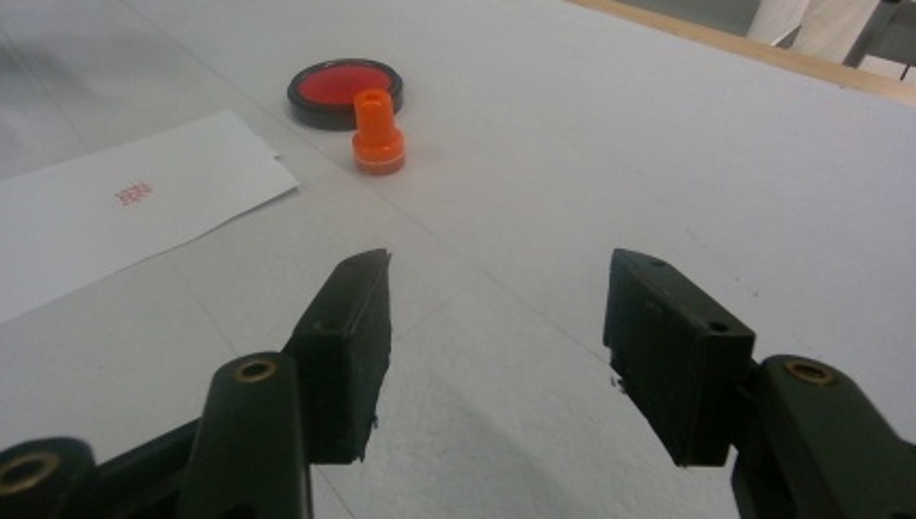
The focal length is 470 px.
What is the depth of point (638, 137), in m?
0.27
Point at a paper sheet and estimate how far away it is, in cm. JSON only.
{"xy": [119, 204], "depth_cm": 22.4}
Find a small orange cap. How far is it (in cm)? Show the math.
Position in the image: (376, 139)
Endpoints: (378, 89), (378, 174)
Size in pixels = 174 − 89 = 85 px
Real size ≈ 4.0 cm
Depth = focal length × real size ÷ size in pixels = 470 × 4.0 ÷ 85 = 22.1 cm
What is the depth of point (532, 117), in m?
0.28
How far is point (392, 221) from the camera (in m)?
0.21
